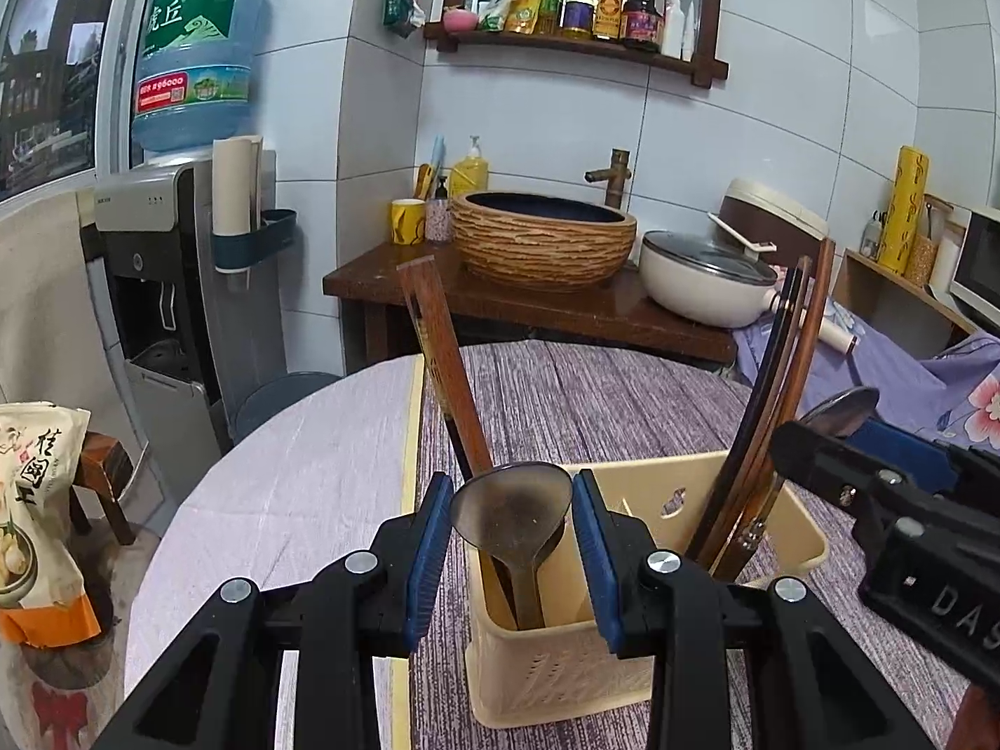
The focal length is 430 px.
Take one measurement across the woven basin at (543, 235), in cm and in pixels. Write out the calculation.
Actual size: about 34.7 cm
Opposite edges: (450, 228), (627, 257)
Size in the image = sqrt((627 - 450)^2 + (257 - 228)^2) = 179 px
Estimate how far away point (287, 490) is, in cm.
31.6
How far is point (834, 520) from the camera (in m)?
0.34
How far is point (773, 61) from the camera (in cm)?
76.6
